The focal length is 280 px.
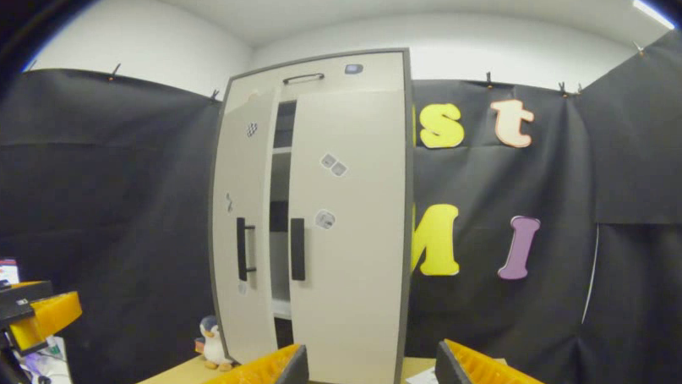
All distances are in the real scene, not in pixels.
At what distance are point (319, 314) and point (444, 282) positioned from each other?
61.2 cm

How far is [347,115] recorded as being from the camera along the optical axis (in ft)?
1.969

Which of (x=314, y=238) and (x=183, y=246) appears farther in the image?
(x=183, y=246)

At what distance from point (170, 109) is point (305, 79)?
3.130 feet

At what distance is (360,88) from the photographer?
613mm

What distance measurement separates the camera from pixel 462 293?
91.4 centimetres

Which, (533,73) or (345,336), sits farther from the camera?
(533,73)

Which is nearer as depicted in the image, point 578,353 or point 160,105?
point 578,353

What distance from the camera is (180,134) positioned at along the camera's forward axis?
1.210 meters

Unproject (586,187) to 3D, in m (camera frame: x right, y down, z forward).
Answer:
(1.003, -0.092, 0.786)

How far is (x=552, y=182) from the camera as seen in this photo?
857 millimetres

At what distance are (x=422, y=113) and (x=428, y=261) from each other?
71.7cm

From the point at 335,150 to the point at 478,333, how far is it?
3.233 feet

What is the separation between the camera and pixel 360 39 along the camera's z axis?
1549 millimetres

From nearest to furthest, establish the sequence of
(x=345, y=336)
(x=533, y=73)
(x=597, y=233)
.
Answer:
(x=345, y=336), (x=597, y=233), (x=533, y=73)

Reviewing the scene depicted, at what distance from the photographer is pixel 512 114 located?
96.4cm

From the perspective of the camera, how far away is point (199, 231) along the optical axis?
1.239 metres

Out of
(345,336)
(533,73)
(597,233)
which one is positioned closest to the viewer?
(345,336)

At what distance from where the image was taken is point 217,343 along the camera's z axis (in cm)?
71.6

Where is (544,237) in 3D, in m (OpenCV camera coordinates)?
(0.800, 0.162, 0.834)

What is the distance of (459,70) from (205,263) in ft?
5.521

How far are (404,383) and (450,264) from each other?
53.4 cm

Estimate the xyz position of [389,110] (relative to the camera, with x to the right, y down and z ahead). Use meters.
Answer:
(0.101, -0.210, 0.575)
